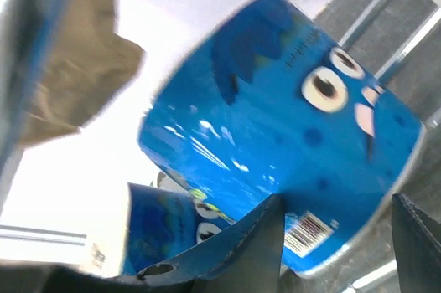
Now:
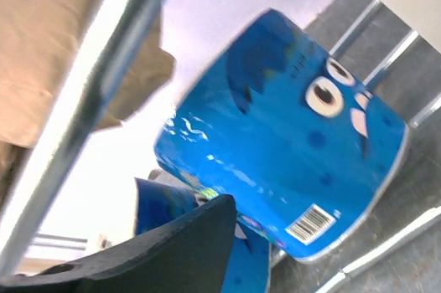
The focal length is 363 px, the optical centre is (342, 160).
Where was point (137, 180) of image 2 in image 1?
[131, 185]
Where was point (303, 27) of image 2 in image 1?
[311, 17]
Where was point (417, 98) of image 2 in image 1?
[436, 93]
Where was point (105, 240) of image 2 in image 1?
[96, 248]
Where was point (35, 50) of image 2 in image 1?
out of view
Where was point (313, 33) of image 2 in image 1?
[322, 24]
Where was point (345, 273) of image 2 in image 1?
[355, 288]
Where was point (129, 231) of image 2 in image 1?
[120, 243]
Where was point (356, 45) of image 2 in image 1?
[368, 36]
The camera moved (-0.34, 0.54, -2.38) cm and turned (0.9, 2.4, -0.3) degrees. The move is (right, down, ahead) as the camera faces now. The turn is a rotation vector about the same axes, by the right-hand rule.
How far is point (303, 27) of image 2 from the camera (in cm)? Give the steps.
Same point in image 1: (311, 17)
Lens distortion: small
Without the rotation = (311, 17) rotated by (-0.9, -2.4, 0.3) degrees = (297, 23)
Parallax in x = 297 - 303 = -6 px, too small to triangulate
Estimated depth ~ 40.4 cm
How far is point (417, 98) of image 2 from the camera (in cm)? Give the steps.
Same point in image 1: (436, 93)
Lens distortion: small
Without the rotation = (436, 93) rotated by (-0.9, -2.4, 0.3) degrees = (420, 100)
Parallax in x = 420 - 417 = 3 px, too small to triangulate
Estimated depth ~ 25.9 cm
